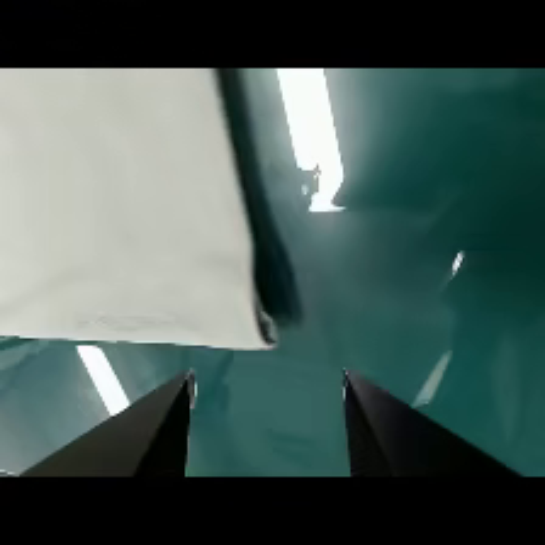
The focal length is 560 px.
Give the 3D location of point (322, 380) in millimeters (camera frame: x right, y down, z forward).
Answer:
(38, 35, 248)

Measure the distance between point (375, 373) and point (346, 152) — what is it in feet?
0.314

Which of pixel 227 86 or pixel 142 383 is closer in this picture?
pixel 227 86

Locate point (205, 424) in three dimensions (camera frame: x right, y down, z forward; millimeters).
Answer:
(-17, 66, 301)

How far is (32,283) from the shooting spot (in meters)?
0.283

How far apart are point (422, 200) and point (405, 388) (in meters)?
0.084

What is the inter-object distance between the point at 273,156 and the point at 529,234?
0.087 m

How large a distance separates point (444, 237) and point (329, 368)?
8.0 cm

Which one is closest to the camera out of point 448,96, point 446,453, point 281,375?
point 446,453

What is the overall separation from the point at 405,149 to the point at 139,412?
0.378 feet

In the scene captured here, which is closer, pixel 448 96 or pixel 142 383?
pixel 448 96

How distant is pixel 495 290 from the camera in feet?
0.626

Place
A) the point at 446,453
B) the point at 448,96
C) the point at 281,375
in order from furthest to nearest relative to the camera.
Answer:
the point at 281,375, the point at 448,96, the point at 446,453

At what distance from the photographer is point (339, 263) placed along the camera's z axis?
210mm

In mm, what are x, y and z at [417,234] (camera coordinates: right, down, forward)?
(62, -23, 191)

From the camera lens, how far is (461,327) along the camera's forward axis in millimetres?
204

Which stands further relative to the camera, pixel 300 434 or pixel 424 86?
pixel 300 434

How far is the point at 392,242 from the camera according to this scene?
196 millimetres

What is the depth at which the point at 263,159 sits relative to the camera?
19.8 cm

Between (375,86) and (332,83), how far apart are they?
0.045 feet

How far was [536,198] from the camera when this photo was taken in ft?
0.554

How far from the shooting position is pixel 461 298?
198 mm

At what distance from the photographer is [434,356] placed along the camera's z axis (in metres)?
0.217
